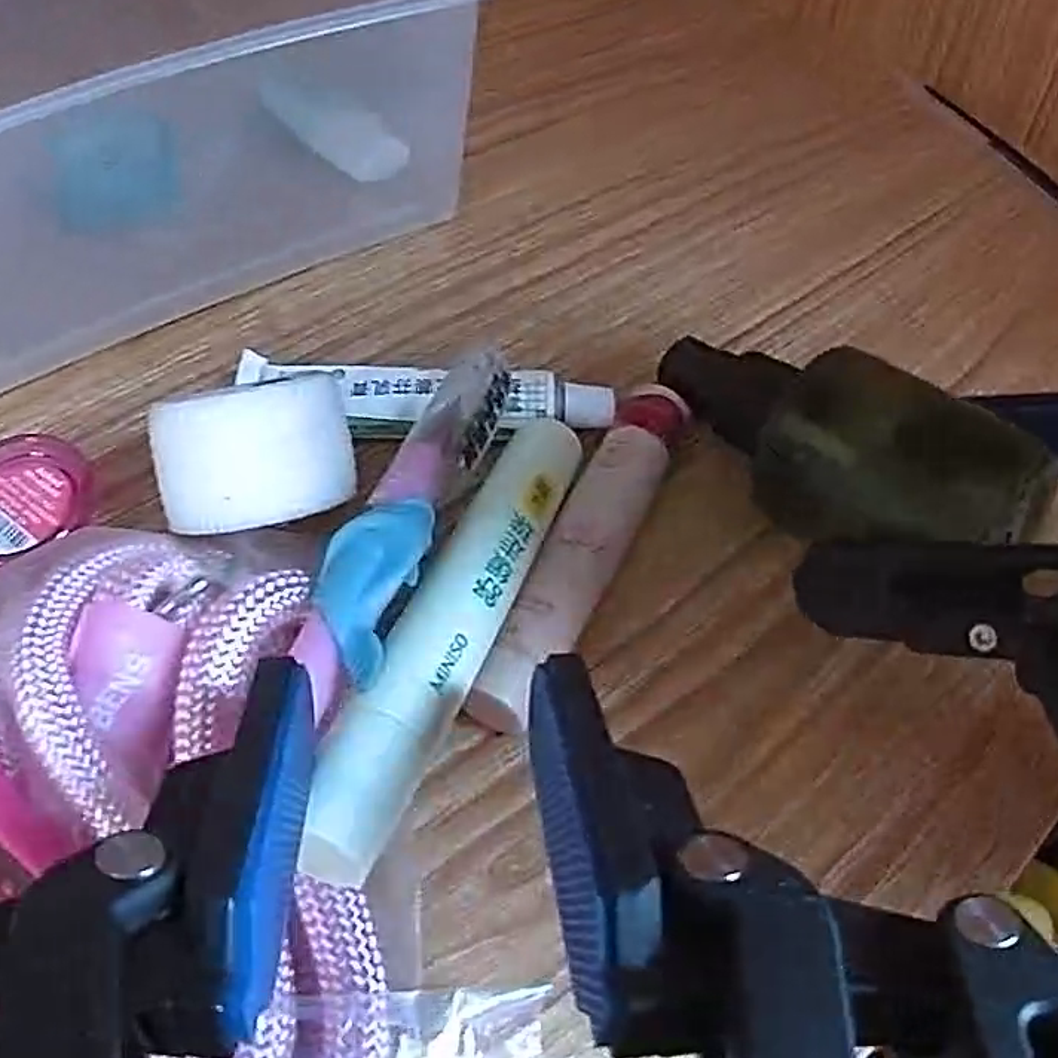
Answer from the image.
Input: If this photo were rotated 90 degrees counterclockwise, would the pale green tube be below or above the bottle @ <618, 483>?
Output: Below.
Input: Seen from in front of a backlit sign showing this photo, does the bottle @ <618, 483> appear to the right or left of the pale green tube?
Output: Right.
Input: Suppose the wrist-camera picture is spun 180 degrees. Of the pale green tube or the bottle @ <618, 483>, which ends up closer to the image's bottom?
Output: The bottle.
